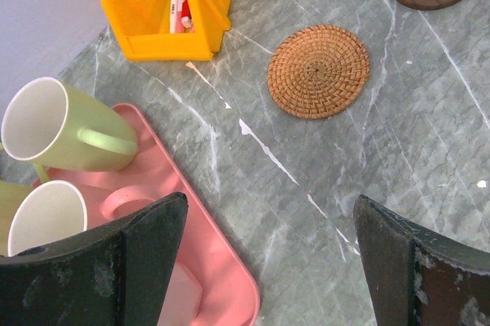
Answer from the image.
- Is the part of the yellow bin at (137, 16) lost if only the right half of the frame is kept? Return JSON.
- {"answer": "yes"}
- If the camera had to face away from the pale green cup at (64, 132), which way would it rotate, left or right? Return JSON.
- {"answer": "right"}
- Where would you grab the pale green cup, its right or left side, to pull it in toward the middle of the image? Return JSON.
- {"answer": "right"}
